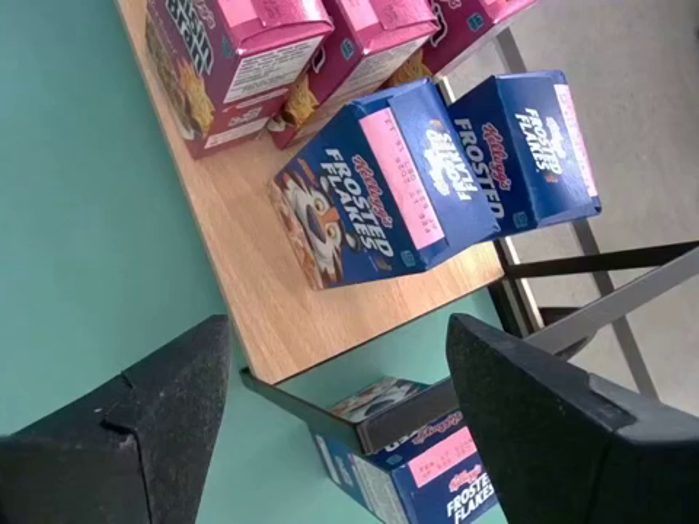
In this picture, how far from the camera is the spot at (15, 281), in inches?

10.6

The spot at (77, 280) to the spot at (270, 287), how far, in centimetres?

12.1

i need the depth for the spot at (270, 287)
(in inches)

11.4

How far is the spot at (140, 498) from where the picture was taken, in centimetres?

6.0

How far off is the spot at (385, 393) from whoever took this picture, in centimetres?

31.5

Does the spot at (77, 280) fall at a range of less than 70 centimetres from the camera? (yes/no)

yes

